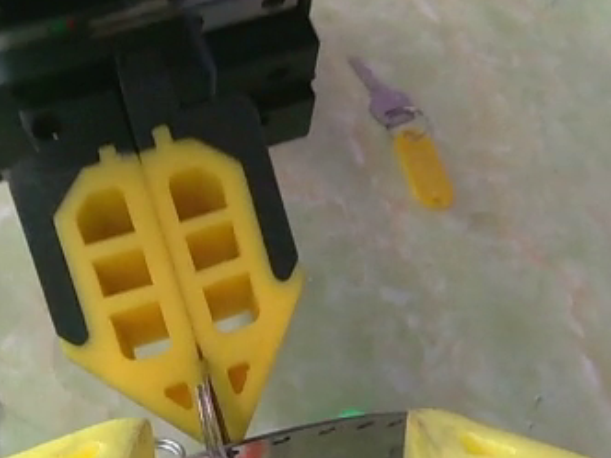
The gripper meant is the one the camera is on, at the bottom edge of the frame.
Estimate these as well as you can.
How distant is the yellow key near 418,164 from the gripper fingertips?
(A) 297 millimeters (B) 157 millimeters (C) 563 millimeters
-> (A) 297 millimeters
